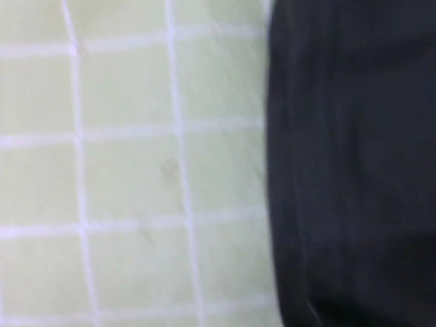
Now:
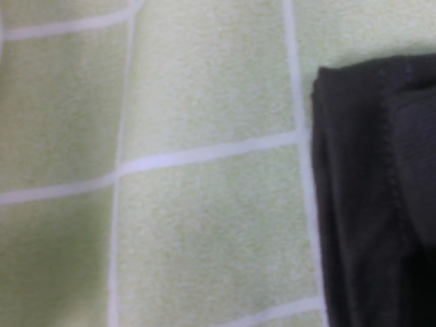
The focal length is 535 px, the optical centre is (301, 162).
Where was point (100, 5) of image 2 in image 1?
out of view
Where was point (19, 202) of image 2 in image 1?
out of view
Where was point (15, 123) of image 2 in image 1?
out of view
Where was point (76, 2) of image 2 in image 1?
out of view
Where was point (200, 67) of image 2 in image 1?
out of view
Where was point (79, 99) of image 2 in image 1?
out of view
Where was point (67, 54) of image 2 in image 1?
out of view
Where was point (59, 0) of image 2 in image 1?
out of view
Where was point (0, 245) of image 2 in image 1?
out of view
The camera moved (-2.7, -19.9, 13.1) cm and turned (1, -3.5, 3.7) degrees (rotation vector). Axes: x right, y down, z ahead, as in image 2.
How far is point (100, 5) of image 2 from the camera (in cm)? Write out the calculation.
Match in image 1: out of view, so can't triangulate
Depth by eye ≈ 12.2 cm
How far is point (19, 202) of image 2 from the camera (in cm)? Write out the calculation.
Match in image 1: out of view, so can't triangulate
Depth by eye ≈ 12.2 cm
